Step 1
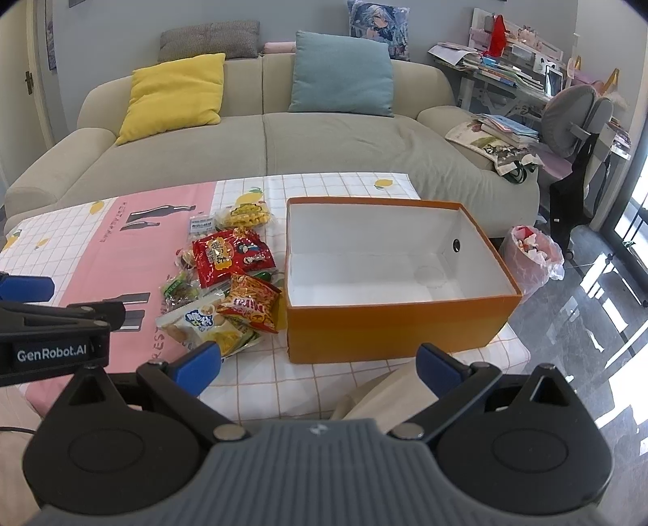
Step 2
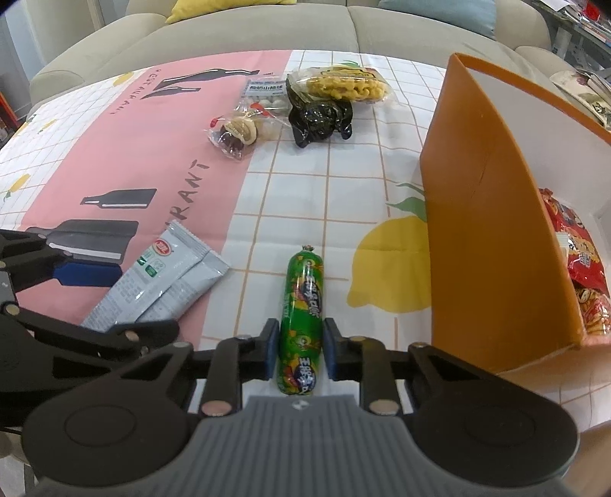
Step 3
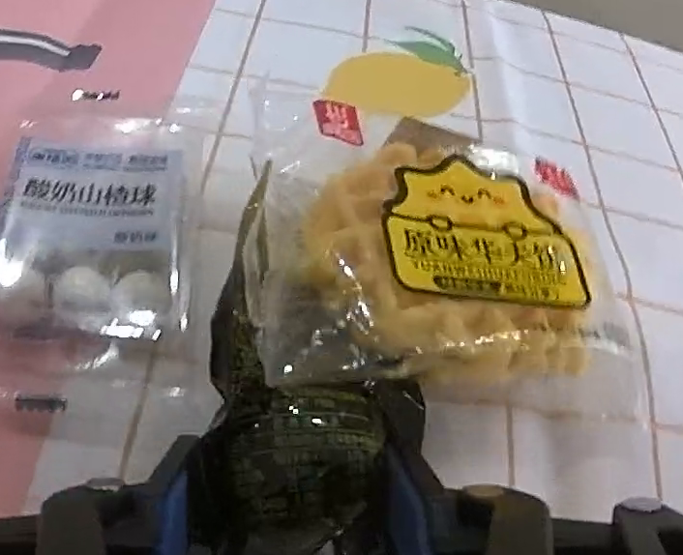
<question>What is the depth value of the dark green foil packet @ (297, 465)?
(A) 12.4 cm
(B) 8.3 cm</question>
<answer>(A)</answer>
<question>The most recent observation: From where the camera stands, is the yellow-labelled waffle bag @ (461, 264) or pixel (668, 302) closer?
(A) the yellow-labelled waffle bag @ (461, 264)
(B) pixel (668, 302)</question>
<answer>(A)</answer>
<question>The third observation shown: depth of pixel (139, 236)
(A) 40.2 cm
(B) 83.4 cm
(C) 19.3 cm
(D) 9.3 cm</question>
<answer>(C)</answer>
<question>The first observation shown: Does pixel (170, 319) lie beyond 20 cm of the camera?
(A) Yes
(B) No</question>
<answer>(A)</answer>
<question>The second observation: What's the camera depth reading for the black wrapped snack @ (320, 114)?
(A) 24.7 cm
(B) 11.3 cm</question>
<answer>(A)</answer>
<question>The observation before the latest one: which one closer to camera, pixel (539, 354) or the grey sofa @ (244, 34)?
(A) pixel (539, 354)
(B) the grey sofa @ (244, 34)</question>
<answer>(A)</answer>
